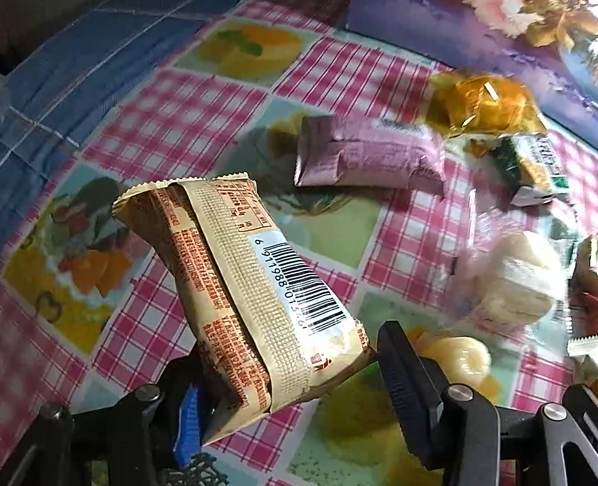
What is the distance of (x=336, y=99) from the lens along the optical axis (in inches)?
10.64

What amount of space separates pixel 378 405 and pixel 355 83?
0.260 m

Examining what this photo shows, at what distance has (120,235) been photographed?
21.0 centimetres

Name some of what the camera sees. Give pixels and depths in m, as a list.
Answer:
- tan packet (241, 293): 0.094 m
- desk (147, 121): 0.258 m

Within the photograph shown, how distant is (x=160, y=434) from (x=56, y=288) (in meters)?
0.186

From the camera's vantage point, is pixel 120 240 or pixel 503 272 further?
pixel 120 240

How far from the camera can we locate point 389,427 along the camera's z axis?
16.2 centimetres

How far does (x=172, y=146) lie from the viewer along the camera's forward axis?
245 mm

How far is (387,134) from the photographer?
0.673 feet

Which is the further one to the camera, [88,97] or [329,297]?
[88,97]

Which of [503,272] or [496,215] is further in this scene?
[496,215]

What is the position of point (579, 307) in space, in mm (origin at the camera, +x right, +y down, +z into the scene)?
(215, 50, 191)

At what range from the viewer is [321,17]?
0.343m

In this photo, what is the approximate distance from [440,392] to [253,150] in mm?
211

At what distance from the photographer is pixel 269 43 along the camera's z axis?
1.018 feet

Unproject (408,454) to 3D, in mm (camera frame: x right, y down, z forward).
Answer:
(60, 117, 154)

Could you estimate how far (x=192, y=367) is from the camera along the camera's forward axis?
0.288 ft

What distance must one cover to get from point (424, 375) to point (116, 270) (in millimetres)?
194
